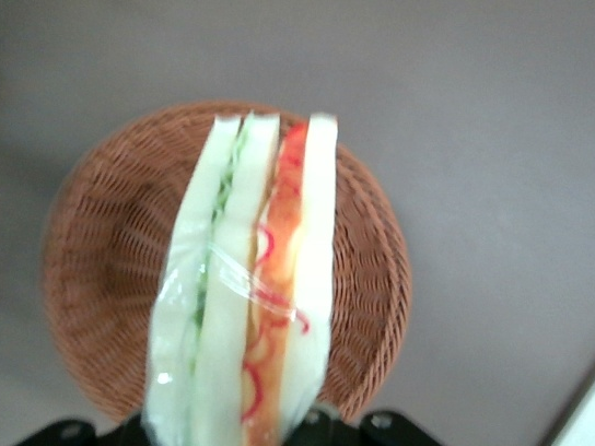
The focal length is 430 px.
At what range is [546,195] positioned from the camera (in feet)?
1.188

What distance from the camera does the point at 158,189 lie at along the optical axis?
0.357 metres

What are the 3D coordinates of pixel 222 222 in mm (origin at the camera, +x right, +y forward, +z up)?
(-20, 114, 0)

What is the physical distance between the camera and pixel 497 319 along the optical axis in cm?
37.4

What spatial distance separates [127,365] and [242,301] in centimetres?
31.1

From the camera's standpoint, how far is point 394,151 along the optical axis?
0.364 m

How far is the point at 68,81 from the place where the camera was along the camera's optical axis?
0.370 metres

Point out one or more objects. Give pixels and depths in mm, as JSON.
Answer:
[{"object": "empty basket", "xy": [115, 257], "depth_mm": 367}, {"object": "sandwich", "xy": [251, 301], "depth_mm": 104}]

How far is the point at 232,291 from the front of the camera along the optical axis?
0.105 metres

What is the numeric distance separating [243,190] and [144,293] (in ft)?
0.936

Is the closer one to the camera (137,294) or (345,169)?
(345,169)

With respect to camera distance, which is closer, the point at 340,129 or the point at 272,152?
the point at 272,152

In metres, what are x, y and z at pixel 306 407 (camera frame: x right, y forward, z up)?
(0.002, 0.102, -0.045)

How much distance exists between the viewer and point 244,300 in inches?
4.09

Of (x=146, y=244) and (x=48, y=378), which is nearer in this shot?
(x=146, y=244)

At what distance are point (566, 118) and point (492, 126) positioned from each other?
6.0 centimetres

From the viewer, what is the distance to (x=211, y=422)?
0.096 meters

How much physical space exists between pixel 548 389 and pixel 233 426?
386 millimetres
